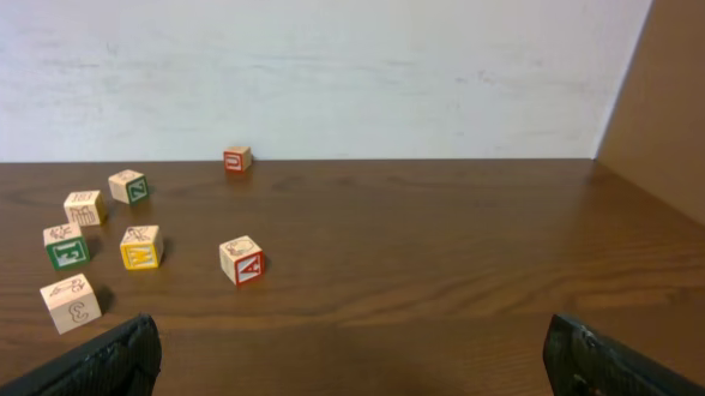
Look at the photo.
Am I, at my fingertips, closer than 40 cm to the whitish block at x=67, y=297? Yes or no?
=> Yes.
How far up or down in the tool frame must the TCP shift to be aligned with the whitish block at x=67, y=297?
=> 11.4 cm down.
